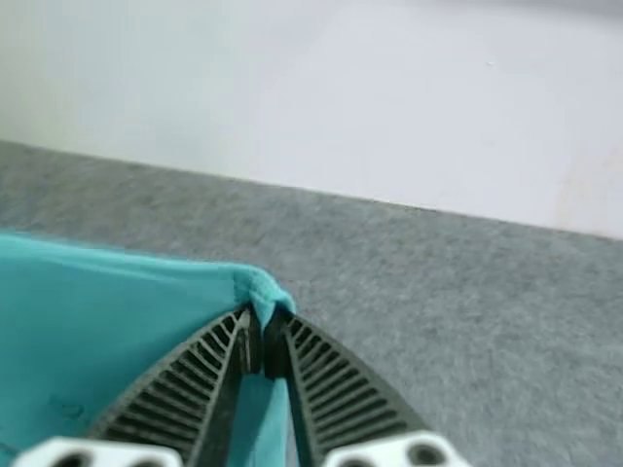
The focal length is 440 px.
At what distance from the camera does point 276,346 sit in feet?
0.393

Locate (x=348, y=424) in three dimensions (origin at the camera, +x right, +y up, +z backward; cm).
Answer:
(0.6, -3.6, -8.4)

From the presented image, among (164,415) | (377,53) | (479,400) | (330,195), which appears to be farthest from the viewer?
(330,195)

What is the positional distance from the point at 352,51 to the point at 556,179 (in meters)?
0.230

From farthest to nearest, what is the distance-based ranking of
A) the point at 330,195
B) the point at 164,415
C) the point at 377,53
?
1. the point at 330,195
2. the point at 377,53
3. the point at 164,415

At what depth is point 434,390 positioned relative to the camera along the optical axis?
31.0cm

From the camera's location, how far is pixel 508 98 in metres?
0.389

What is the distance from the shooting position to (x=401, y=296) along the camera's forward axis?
1.209 ft

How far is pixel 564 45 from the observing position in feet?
1.176

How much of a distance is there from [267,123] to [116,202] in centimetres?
16.5

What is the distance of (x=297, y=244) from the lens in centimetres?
40.2

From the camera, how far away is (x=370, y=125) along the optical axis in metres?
0.422

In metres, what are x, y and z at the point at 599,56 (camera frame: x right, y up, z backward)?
(0.230, 0.145, -0.360)

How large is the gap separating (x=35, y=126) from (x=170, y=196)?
0.608 ft

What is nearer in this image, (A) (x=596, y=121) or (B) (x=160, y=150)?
(A) (x=596, y=121)

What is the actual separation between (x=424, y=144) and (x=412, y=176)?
0.036 metres

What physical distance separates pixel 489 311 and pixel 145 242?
11.83 inches

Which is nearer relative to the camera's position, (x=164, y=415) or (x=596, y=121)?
(x=164, y=415)

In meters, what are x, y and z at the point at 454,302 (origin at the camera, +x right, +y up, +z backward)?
(0.114, -0.057, -0.369)

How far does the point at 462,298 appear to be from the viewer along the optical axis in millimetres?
373

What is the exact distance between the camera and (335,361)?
0.101 m

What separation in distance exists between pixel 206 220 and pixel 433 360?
0.776 feet

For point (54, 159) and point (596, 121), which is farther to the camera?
point (54, 159)
